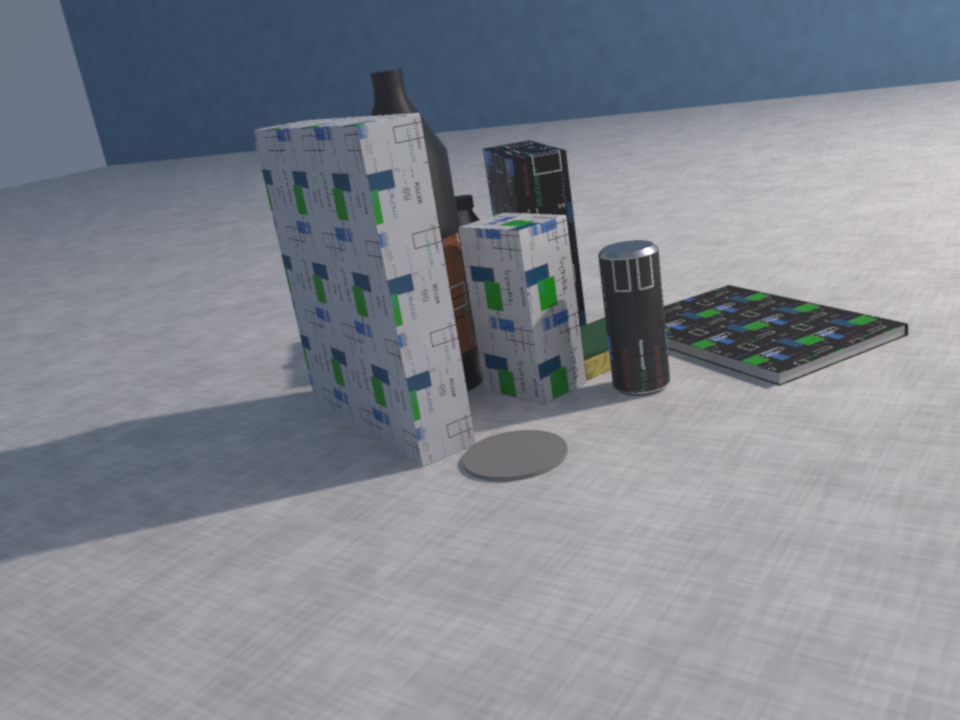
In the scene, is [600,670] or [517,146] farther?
[517,146]

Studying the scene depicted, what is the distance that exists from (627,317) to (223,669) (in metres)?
0.441

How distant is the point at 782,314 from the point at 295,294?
495 millimetres

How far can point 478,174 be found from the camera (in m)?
2.421

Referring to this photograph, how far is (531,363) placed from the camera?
0.818m

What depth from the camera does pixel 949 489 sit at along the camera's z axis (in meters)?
0.586

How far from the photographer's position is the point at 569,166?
7.533 feet

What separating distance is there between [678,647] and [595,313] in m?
0.626

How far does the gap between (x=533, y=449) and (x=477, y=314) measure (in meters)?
0.177

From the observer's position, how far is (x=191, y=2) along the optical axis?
4512mm

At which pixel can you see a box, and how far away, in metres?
[524, 305], 0.799 metres

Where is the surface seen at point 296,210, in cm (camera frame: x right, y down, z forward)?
(-16.3, -13.3, 79.5)

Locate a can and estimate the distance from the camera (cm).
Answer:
(634, 317), 78.2 cm

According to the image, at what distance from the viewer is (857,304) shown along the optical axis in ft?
3.135

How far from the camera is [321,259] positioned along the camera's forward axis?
782mm

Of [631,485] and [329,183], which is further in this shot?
[329,183]

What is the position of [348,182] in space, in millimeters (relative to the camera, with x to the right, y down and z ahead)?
(-102, -137, 690)

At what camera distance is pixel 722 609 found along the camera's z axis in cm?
50.4

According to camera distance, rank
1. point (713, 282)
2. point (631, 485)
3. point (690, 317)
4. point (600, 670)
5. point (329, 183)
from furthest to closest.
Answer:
point (713, 282), point (690, 317), point (329, 183), point (631, 485), point (600, 670)
